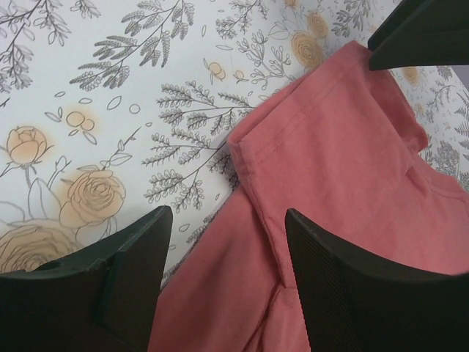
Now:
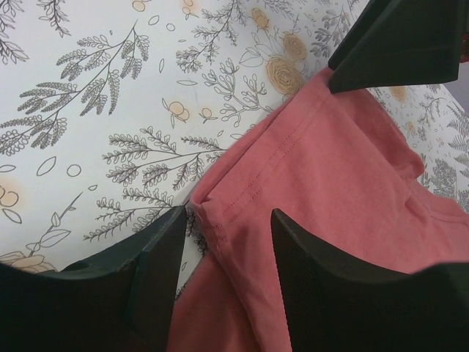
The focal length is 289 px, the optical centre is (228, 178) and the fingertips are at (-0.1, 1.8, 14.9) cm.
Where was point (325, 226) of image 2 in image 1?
[335, 178]
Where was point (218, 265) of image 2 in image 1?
[246, 195]
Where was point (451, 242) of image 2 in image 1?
[447, 214]
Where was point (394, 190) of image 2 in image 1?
[399, 157]
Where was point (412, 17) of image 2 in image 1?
out of view
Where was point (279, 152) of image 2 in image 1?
[301, 114]
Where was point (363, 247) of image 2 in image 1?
[367, 200]
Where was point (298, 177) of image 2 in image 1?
[316, 136]
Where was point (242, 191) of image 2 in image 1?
[268, 141]
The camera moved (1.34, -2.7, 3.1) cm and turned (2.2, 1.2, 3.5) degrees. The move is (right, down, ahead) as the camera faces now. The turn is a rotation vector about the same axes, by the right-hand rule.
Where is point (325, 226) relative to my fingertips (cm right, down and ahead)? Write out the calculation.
Same point in image 1: (335, 178)
Lens distortion: small
With the camera's turn undone = (335, 178) rotated by (-2.2, -1.2, -3.5) degrees = (328, 183)
Parallax in y = 183 − 226 = -43 px
Pixels from centre = 183 − 178 = 5 px
Depth = (focal length × move down − pixels from centre × move ahead) ÷ parallax = (289 × (-2.7) − 5 × 3.1) ÷ (-43) = (-780.3 − 15.5) ÷ (-43) = -795.8 ÷ (-43) = 18.5 cm
Right of the camera = (x − centre x) × depth ÷ focal length = (325 − 228) × 18.5 ÷ 289 = 6.2 cm
Down from the camera = (y − centre y) × depth ÷ focal length = (226 − 178) × 18.5 ÷ 289 = 3.1 cm
Offset = (right, down, depth) − fingertips = (6.2, 3.1, 18.5) − (-0.1, 1.8, 14.9) = (6.3, 1.3, 3.6) cm
Between the fingers? no
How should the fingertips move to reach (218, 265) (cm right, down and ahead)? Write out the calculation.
Same point in image 1: (246, 195)
Lens distortion: small
With the camera's turn undone = (246, 195) rotated by (-2.2, -1.2, -3.5) degrees = (241, 205)
Parallax in y = 205 − 265 = -60 px
Pixels from centre = 205 − 178 = 27 px
Depth = (focal length × move down − pixels from centre × move ahead) ÷ parallax = (289 × (-2.7) − 27 × 3.1) ÷ (-60) = (-780.3 − 83.7) ÷ (-60) = -864 ÷ (-60) = 14.4 cm
Right of the camera = (x − centre x) × depth ÷ focal length = (218 − 228) × 14.4 ÷ 289 = -0.5 cm
Down from the camera = (y − centre y) × depth ÷ focal length = (265 − 178) × 14.4 ÷ 289 = 4.3 cm
Offset = (right, down, depth) − fingertips = (-0.5, 4.3, 14.4) − (-0.1, 1.8, 14.9) = (-0.4, 2.5, -0.5) cm
Between the fingers? maybe
